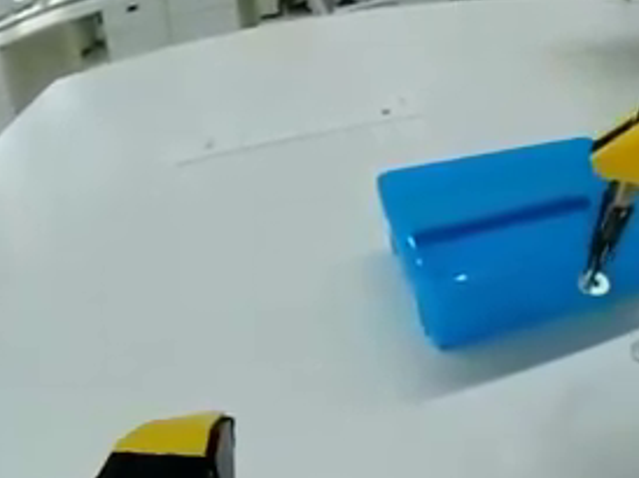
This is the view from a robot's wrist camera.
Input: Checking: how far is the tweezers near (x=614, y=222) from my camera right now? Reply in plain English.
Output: About 7.0 inches.
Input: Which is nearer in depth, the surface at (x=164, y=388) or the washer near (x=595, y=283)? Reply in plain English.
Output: The washer near (x=595, y=283) is closer.
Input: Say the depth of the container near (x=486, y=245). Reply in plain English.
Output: The container near (x=486, y=245) sits about 12.7 inches away.
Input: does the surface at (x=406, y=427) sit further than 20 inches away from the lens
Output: no
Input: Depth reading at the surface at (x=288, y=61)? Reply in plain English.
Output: About 29.1 inches.
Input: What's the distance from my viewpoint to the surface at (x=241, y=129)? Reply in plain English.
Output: Its depth is about 21.8 inches.
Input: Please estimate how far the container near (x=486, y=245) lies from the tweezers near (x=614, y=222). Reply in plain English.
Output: Close to 5.7 inches.
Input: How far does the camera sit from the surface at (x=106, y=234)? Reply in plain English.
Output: I'd estimate 17.1 inches.
